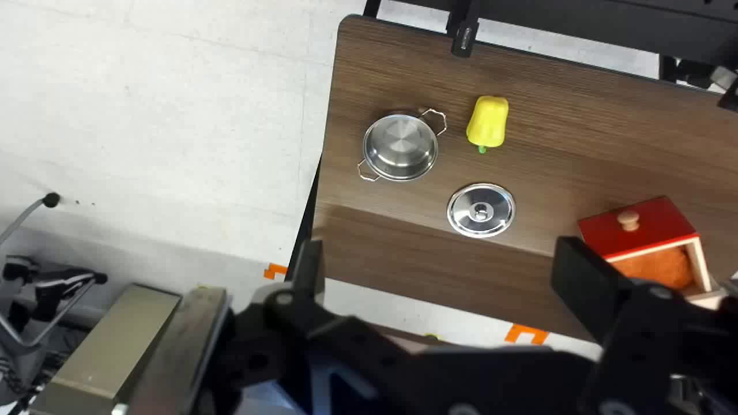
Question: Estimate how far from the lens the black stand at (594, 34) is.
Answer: It's 44 cm away.

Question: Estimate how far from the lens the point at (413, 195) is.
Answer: It's 66 cm away.

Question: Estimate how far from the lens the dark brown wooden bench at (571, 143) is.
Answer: It's 57 cm away.

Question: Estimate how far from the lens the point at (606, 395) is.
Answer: It's 7 cm away.

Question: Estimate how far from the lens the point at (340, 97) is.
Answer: It's 59 cm away.

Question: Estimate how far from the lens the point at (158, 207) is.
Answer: It's 185 cm away.

